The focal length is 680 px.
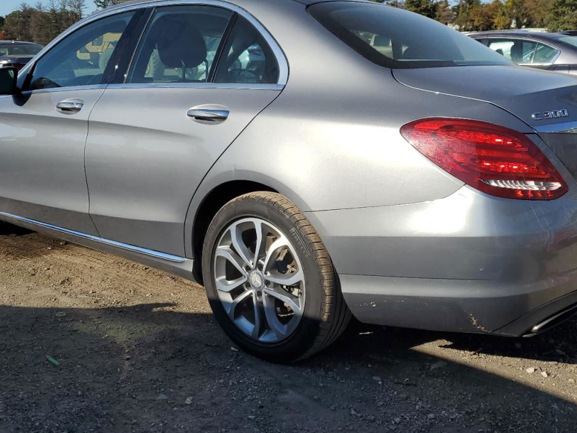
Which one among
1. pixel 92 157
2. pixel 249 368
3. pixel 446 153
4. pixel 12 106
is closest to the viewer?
pixel 446 153

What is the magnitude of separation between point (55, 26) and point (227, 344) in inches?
2064

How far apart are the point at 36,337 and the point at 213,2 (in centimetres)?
190

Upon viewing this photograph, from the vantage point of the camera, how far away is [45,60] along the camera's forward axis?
14.2 feet

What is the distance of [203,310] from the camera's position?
377 centimetres

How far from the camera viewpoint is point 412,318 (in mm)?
2686

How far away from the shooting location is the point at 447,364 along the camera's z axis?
10.2ft

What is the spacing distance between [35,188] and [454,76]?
2.61 m

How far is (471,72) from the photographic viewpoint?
291 centimetres

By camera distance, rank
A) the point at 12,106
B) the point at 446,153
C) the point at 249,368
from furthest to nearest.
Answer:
1. the point at 12,106
2. the point at 249,368
3. the point at 446,153

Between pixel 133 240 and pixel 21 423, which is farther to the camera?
pixel 133 240

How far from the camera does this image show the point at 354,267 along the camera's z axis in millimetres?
2705

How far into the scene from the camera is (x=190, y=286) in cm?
417

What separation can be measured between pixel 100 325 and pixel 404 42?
2096mm

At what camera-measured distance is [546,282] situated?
249 centimetres

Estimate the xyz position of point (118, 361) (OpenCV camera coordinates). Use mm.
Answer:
(-785, 668, 3162)

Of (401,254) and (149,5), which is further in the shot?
(149,5)

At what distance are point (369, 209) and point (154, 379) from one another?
4.00ft

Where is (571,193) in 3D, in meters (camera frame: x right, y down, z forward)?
(1.05, -0.09, 2.53)

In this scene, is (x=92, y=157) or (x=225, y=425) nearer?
(x=225, y=425)

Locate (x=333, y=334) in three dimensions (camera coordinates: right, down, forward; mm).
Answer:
(194, 503, 2917)

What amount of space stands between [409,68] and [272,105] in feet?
1.97

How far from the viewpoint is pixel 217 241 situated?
10.5 feet
